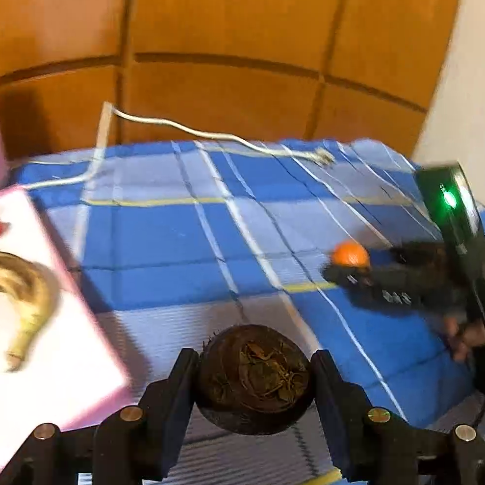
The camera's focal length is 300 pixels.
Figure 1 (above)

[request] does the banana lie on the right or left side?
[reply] left
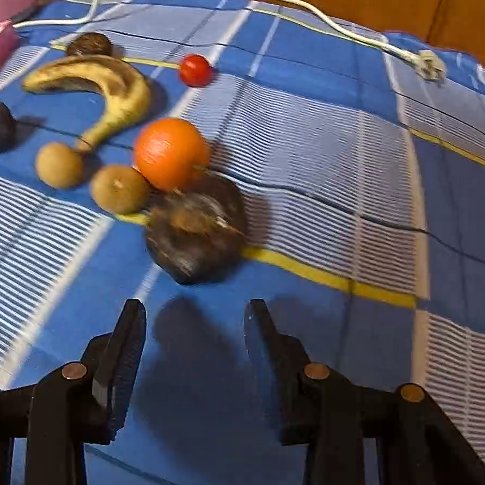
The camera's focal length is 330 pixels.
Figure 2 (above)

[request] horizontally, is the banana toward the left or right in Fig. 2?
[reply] left
